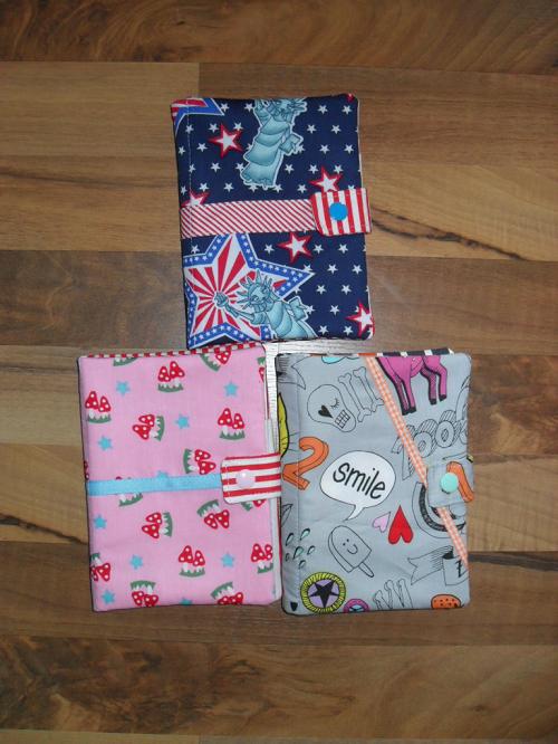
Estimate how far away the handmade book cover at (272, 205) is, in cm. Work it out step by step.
Opposite edges: (272, 98), (272, 341)
Actual size ~ 16.0 cm
Size in the image = 341 - 98 = 243 px
Focal length ~ 750 px
Distance = focal length * actual size / size in the image = 750 * 16.0 / 243 = 49.4 cm
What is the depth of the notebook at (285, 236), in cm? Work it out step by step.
Opposite edges: (272, 98), (272, 340)
Actual size ~ 16.0 cm
Size in the image = 340 - 98 = 242 px
Distance = focal length * actual size / size in the image = 750 * 16.0 / 242 = 49.6 cm
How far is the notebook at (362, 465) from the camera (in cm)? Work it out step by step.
Opposite edges: (380, 352), (380, 610)
Actual size ~ 17.0 cm
Size in the image = 610 - 352 = 258 px
Distance = focal length * actual size / size in the image = 750 * 17.0 / 258 = 49.4 cm
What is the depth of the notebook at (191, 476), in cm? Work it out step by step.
Opposite edges: (180, 352), (180, 604)
Actual size ~ 16.6 cm
Size in the image = 604 - 352 = 252 px
Distance = focal length * actual size / size in the image = 750 * 16.6 / 252 = 49.4 cm
